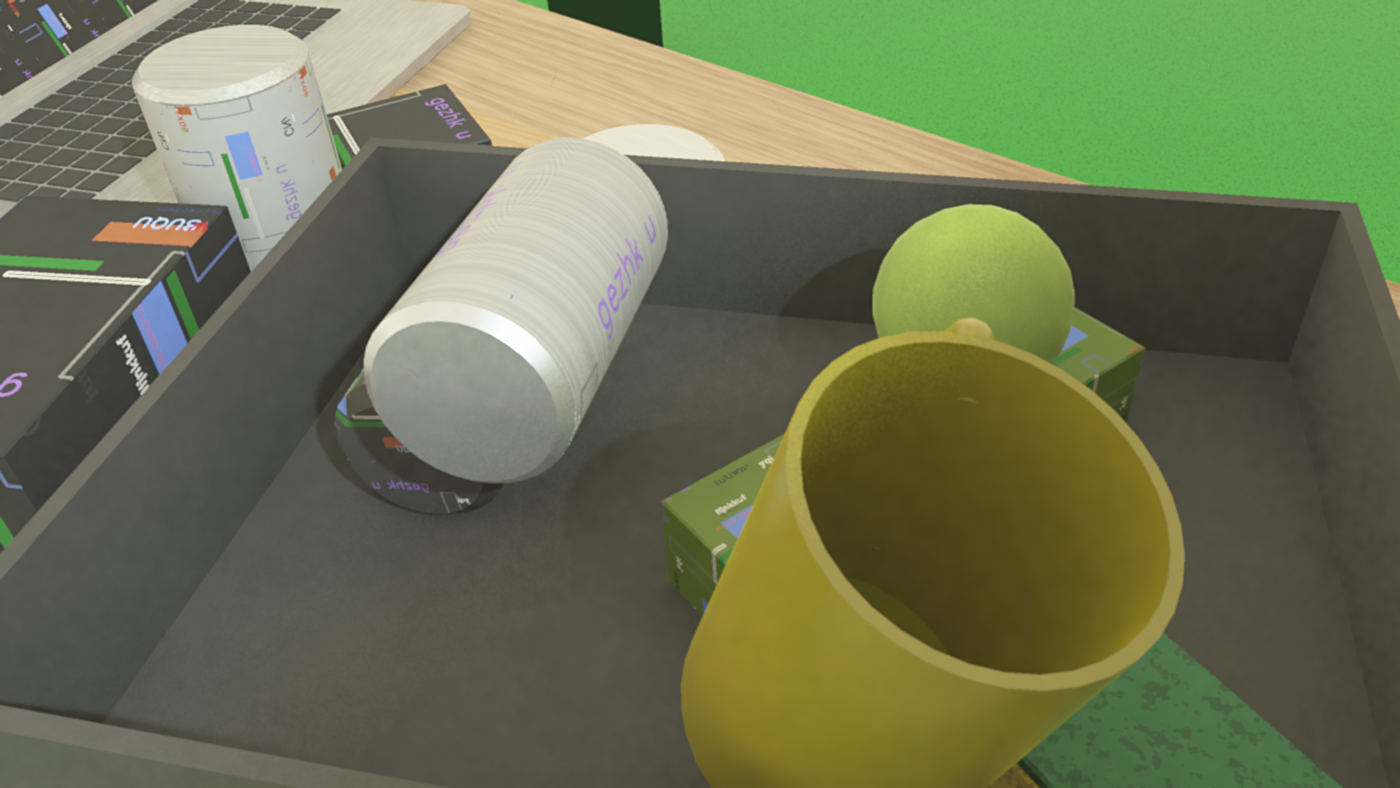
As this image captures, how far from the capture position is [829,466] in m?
0.29

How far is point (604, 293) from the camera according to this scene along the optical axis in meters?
0.37

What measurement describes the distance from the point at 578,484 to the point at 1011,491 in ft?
0.66

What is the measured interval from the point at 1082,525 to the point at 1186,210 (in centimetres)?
22.6

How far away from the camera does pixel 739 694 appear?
0.881 ft

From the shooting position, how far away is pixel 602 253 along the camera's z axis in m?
0.38

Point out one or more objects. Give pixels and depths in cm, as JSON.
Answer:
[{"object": "mug", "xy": [947, 549], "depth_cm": 31.6}, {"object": "can", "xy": [240, 127], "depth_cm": 49.3}]

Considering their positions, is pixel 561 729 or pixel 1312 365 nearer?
pixel 561 729

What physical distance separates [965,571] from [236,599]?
0.836 feet

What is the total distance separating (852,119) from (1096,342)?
0.913 ft

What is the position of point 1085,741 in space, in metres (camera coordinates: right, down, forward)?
(0.105, 0.094, 0.320)

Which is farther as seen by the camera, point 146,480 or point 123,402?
point 123,402

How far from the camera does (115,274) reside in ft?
1.53

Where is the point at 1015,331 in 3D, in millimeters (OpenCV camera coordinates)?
(99, -20, 371)

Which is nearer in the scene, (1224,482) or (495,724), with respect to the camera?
(495,724)

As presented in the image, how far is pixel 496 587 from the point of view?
0.41m

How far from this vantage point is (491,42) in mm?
776

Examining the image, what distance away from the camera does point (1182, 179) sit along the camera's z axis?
81.69 inches
